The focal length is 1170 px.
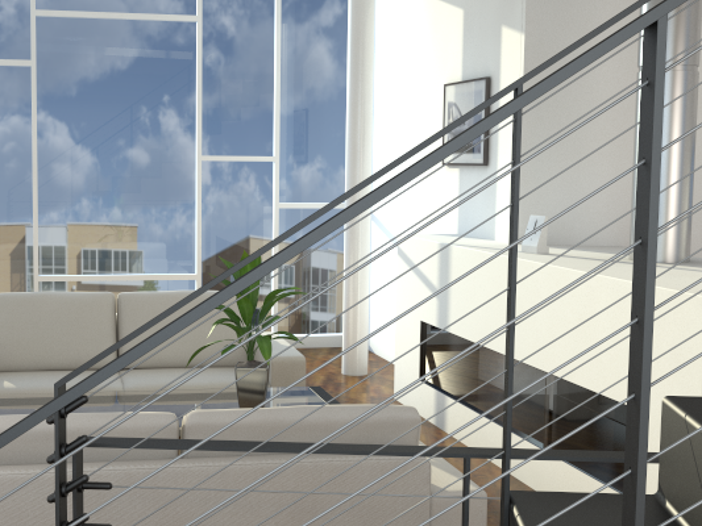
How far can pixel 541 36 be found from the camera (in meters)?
5.18

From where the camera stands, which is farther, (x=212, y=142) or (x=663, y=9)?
(x=212, y=142)

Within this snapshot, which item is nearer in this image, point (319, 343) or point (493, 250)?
point (493, 250)

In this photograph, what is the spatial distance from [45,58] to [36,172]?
2.28ft

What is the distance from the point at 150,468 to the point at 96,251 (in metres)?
4.51

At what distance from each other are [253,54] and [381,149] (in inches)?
39.9

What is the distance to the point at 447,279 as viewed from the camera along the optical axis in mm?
5228

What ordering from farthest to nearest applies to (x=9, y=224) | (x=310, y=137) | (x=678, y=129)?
(x=310, y=137) → (x=9, y=224) → (x=678, y=129)

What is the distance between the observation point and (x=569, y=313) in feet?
13.4

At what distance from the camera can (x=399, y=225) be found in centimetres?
687

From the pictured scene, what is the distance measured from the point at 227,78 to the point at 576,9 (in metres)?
2.77

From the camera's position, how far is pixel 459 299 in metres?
5.09

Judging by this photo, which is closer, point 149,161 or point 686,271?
point 686,271

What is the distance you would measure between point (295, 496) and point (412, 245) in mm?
2848

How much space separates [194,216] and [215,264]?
34cm

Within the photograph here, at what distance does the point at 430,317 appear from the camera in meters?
5.45

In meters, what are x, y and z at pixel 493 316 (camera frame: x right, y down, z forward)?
(0.57, 0.21, 4.72)

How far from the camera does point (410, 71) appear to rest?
667cm

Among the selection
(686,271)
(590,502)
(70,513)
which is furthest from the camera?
(686,271)

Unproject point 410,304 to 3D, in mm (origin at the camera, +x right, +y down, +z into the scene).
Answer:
(286, 203, 5719)

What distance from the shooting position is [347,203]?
653 centimetres

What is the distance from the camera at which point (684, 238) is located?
14.4 ft

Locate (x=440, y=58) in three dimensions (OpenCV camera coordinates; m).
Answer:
(0.47, -1.07, 6.20)
